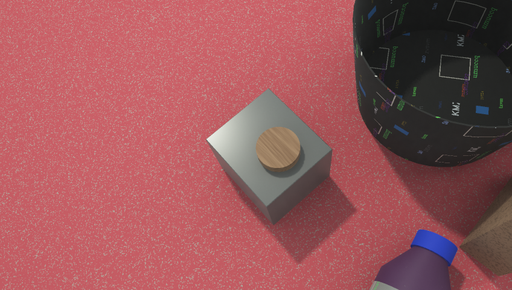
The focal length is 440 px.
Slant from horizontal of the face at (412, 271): 35°
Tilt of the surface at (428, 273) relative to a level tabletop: 29°
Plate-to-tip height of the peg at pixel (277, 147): 1 cm
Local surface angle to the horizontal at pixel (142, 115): 0°
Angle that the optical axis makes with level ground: 67°
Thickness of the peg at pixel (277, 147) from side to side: 3 cm
